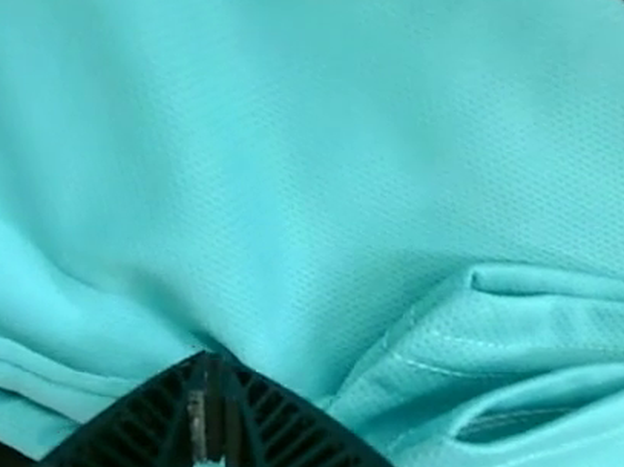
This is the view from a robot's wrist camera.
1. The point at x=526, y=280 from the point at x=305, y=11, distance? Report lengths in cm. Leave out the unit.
7.4
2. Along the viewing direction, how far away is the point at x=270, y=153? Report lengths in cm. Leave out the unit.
15.1
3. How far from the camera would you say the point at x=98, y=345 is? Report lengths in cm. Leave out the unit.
15.0
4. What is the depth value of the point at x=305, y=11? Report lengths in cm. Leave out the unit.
15.1
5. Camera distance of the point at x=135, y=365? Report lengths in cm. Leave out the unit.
15.0
